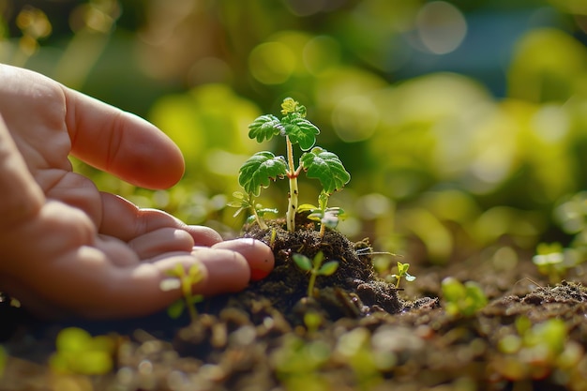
### Give the depth of the plant stem at x=292, y=188 relative to the camera. [centimeters]
50.6cm

### How broad is the plant stem at x=292, y=188 (centimeters)?
0.3cm

### Which is larger when measured along its greatest length, the plant stem at x=292, y=188 or the green leaf at x=325, y=169?
The plant stem

### Give the depth of the green leaf at x=325, y=169 relative to the camera. [centimeters]
48.2cm

